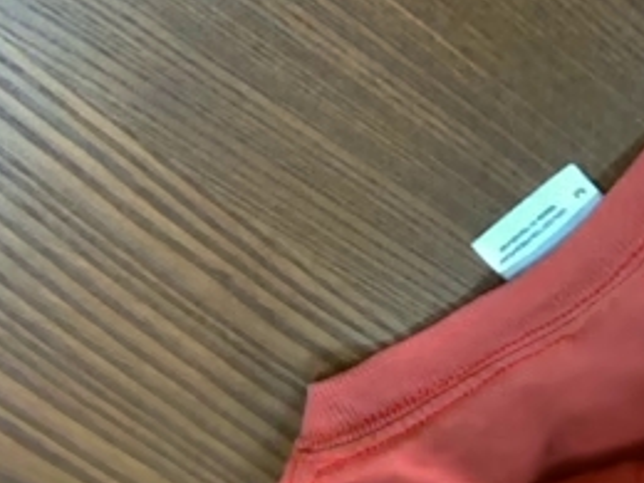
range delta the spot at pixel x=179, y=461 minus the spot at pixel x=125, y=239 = 4 cm
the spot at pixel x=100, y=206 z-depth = 20 cm
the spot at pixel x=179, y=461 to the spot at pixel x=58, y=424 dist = 4 cm
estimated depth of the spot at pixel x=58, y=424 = 24 cm
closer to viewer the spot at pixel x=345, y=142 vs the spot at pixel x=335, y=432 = the spot at pixel x=345, y=142
